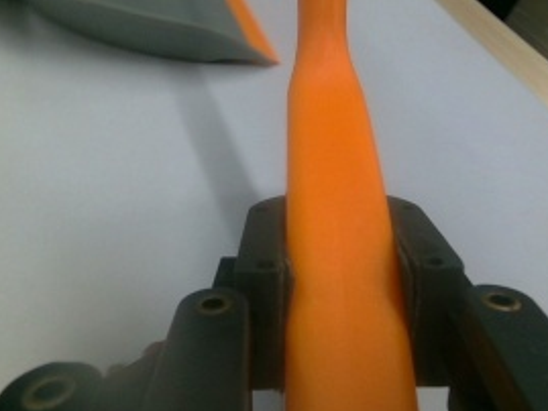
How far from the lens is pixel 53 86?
0.687 ft

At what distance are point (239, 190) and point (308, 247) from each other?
103mm

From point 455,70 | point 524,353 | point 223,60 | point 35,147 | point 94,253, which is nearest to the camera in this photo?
point 524,353

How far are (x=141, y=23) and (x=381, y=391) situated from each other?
0.683 ft

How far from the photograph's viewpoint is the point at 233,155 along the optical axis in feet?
0.65

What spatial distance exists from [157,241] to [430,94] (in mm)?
187

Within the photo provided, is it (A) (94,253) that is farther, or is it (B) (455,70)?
(B) (455,70)

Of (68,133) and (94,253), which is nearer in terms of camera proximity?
(94,253)

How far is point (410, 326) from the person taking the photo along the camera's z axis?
77 mm

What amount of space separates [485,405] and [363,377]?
1.8 cm

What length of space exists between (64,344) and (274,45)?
203mm

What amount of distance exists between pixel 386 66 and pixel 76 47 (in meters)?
0.18

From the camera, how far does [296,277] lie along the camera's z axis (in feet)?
0.27

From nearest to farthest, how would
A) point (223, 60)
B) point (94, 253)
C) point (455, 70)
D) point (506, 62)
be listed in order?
point (94, 253)
point (223, 60)
point (455, 70)
point (506, 62)

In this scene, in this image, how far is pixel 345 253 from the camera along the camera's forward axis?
8.3 centimetres

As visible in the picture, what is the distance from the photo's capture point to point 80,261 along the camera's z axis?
5.95 inches

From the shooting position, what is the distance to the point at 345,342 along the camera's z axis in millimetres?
73

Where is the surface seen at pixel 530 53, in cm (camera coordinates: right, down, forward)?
(22.2, -13.2, 37.3)

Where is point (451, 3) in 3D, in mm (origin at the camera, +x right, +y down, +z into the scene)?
(169, -193, 414)

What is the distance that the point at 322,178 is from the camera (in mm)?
89

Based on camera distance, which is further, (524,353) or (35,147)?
(35,147)

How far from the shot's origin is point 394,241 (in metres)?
0.09

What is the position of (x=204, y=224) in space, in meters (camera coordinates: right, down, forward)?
(-0.026, 0.007, 0.170)
